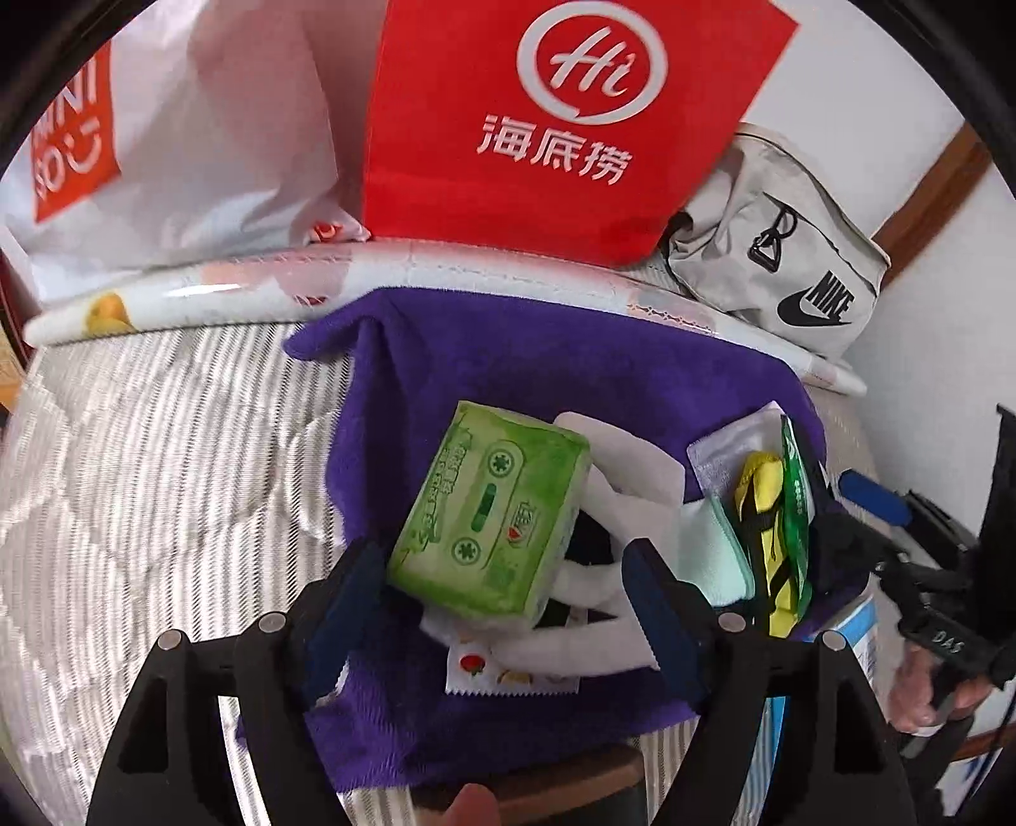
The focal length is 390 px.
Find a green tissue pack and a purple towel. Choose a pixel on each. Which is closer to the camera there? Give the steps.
Green tissue pack: at (493, 521), depth ~ 12.7 cm
Purple towel: at (445, 363), depth ~ 19.2 cm
Comparison: 12.7 < 19.2
Answer: green tissue pack
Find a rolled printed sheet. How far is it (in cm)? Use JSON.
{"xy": [254, 286], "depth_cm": 15.8}
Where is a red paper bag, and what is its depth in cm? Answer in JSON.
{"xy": [559, 128], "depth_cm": 17.1}
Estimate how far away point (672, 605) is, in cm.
7.7
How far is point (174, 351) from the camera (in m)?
0.16
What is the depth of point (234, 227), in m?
0.15
